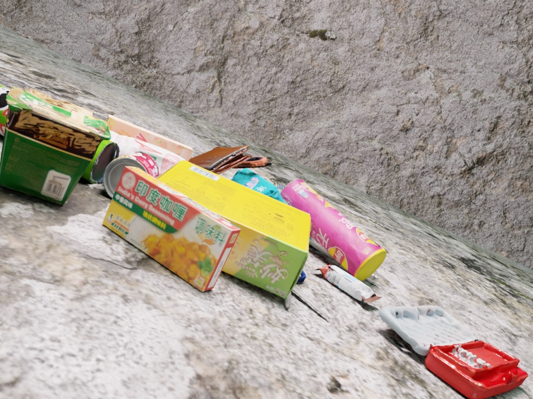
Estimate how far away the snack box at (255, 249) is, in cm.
67.7
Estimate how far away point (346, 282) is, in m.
0.768
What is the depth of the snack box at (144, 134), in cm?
88.6
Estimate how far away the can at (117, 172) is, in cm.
74.6
